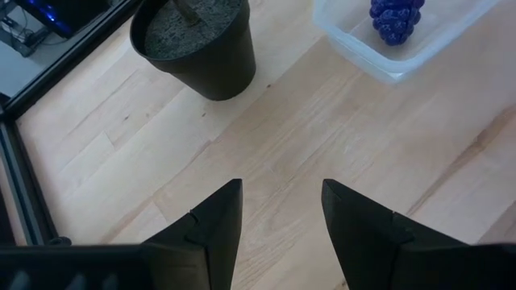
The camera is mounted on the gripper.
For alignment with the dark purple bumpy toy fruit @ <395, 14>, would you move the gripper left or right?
right
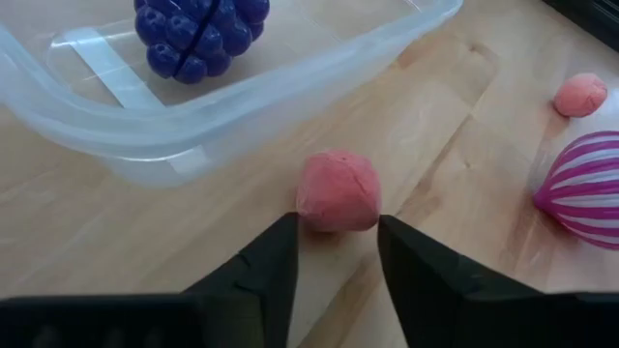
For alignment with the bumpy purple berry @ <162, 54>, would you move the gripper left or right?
left
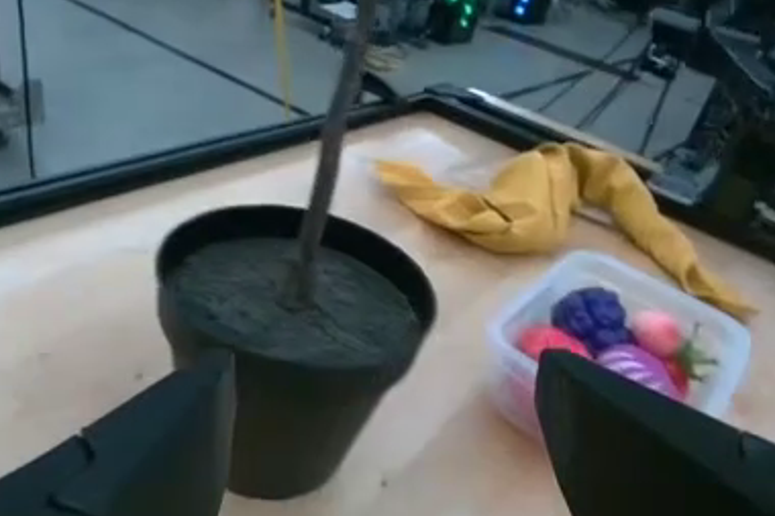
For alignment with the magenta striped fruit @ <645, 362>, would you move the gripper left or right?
right
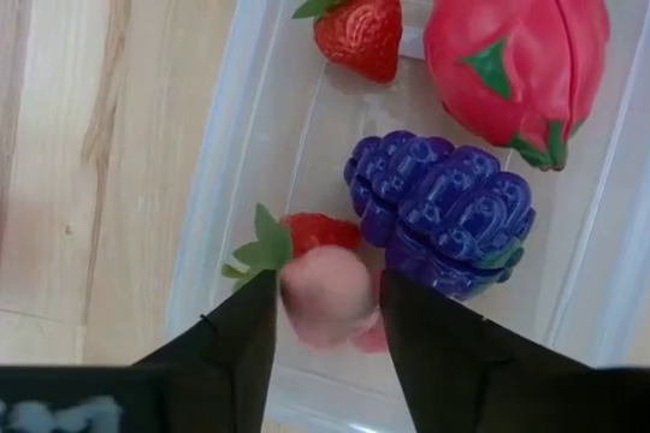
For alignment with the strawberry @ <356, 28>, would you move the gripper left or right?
right
